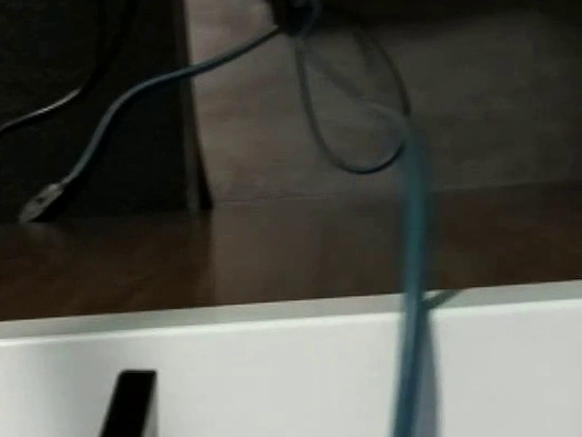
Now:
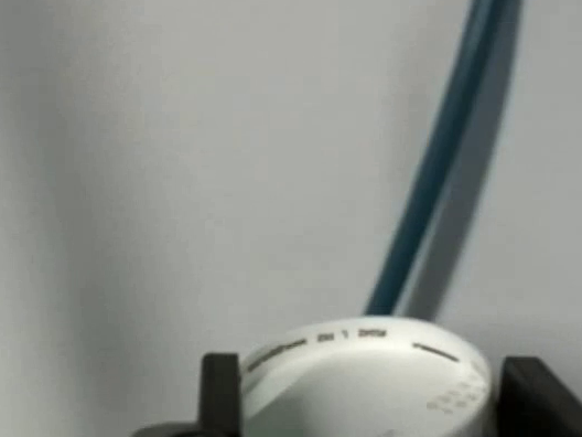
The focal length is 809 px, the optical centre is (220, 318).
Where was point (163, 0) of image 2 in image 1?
[187, 351]
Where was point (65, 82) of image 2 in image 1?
hidden
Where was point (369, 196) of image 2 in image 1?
out of view
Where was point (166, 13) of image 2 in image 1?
[190, 360]
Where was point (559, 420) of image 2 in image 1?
on the gripper
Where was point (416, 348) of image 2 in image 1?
out of view
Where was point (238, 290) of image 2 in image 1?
out of view
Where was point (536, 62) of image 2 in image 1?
[456, 377]
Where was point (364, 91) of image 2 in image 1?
[336, 404]
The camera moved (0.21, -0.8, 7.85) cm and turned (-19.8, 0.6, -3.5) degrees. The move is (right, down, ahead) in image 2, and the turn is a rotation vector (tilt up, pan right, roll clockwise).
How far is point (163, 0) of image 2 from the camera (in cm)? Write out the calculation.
In image 1: (187, 351)
Lens distortion: small
Without the rotation = (187, 351) rotated by (19.8, -0.6, 3.5) degrees = (183, 61)
Shift in y = 61 - 0 = 61 px
Pixels from centre = 61 - 318 = -257 px
Depth = (focal length * move down - pixels from centre * move ahead) / shift = (809 * (-0.8) - (-257) * 7.85) / 61 = (-647.2 - (-2017.45)) / 61 = 1370.25 / 61 = 22.5 cm
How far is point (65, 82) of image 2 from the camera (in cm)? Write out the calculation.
In image 1: hidden, so can't triangulate
Depth ~ 23.7 cm
